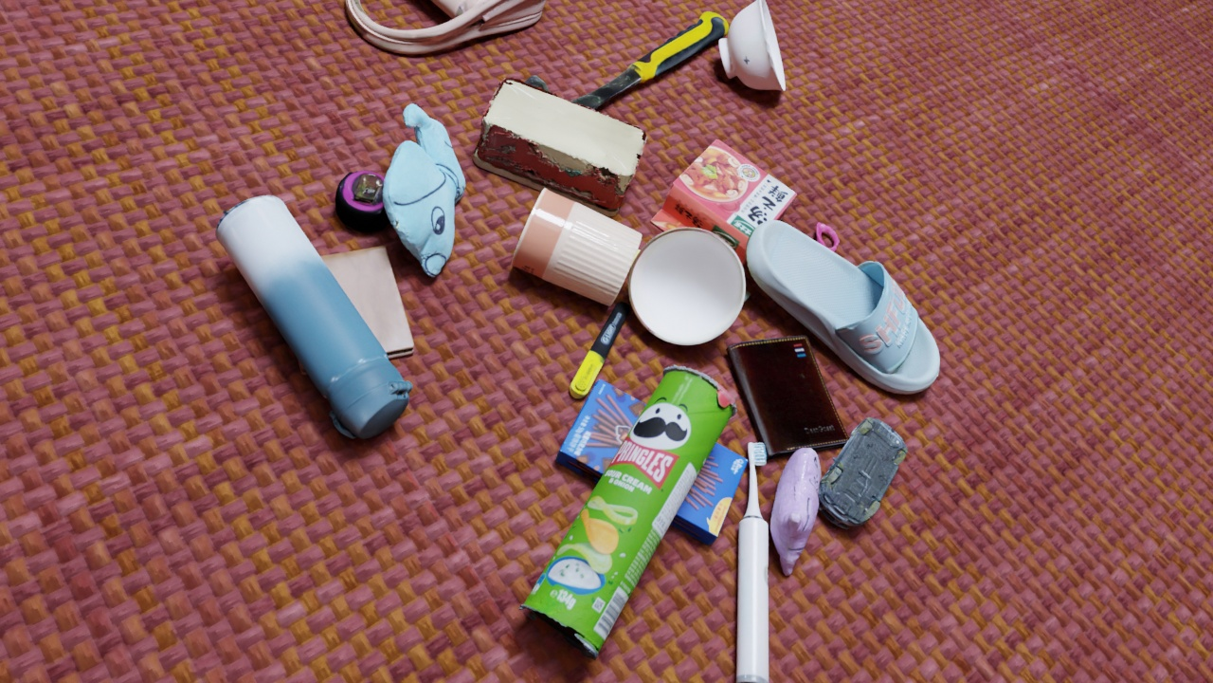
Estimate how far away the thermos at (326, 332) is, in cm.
72.6
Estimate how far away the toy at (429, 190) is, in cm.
83.0
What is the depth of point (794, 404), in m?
0.852
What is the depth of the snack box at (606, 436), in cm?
77.7
